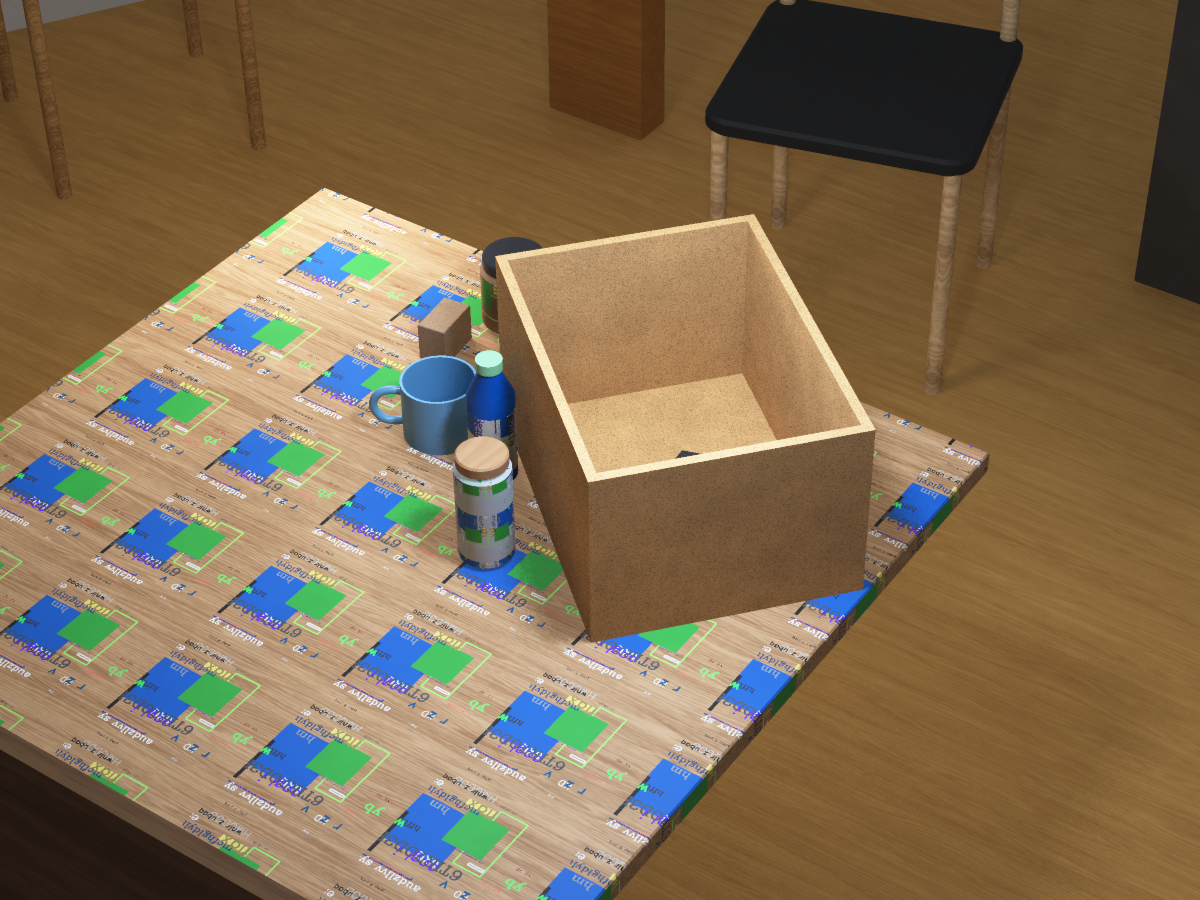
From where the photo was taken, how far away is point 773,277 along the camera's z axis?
2.718 m

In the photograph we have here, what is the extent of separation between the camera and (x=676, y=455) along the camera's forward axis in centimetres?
280.4

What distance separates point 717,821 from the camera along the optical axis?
3.389 m

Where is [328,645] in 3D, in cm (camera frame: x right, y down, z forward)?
(-28.3, 20.4, 257.6)

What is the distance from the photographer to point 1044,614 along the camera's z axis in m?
3.698

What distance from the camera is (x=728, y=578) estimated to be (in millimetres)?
2570

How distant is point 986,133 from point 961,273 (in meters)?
0.522

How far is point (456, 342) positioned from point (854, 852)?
936 mm

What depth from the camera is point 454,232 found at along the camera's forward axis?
4.484 meters

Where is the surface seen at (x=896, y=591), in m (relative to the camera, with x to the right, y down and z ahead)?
(0.449, 0.214, 3.740)

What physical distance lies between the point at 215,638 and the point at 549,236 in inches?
78.65

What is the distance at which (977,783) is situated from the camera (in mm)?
3438

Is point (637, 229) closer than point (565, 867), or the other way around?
point (565, 867)

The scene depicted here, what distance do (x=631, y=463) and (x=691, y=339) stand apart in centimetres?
17.5

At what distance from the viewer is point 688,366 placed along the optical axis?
2.891 metres

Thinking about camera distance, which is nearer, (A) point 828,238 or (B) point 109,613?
(B) point 109,613

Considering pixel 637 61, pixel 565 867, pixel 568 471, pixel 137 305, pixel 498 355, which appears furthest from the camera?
pixel 637 61
